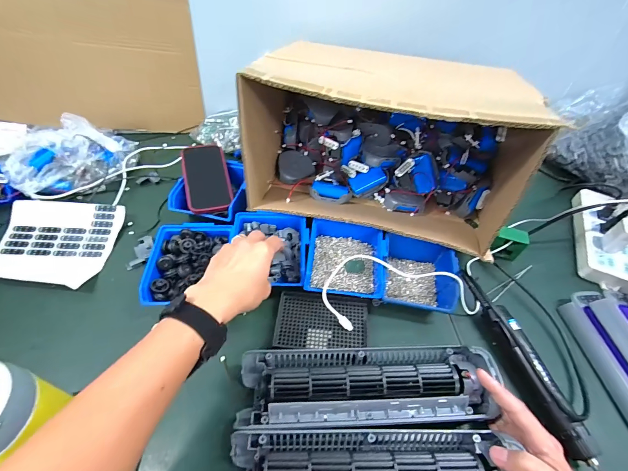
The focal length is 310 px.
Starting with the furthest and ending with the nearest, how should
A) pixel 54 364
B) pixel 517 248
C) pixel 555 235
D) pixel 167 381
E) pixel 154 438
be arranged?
pixel 555 235, pixel 517 248, pixel 54 364, pixel 154 438, pixel 167 381

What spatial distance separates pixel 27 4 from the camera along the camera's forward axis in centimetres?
58.9

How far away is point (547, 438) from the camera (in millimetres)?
315

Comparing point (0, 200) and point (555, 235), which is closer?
point (0, 200)

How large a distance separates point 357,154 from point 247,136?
23.9 cm

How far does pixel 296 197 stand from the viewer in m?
0.57

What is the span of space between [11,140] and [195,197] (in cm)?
40.0

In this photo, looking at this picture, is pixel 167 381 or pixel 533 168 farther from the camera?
pixel 533 168

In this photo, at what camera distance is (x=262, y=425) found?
33.5cm

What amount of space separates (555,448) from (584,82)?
1.70 m

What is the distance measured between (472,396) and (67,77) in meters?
0.97

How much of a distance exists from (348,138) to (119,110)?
570 mm

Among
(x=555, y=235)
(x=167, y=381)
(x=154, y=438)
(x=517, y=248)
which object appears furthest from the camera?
(x=555, y=235)

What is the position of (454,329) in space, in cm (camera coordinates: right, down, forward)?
(22.2, 14.9, 48.1)

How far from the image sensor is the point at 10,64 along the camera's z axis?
64.8 cm

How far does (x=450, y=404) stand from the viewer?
35.1 centimetres

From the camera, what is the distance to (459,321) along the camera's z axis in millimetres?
491

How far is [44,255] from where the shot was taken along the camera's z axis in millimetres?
540

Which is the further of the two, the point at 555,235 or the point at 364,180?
the point at 555,235

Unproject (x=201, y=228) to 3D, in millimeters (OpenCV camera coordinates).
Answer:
(-181, -10, 500)

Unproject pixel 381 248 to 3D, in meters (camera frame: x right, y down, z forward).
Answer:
(0.108, 0.020, 0.488)

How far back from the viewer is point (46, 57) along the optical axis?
0.66 m

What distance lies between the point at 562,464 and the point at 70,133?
33.71 inches
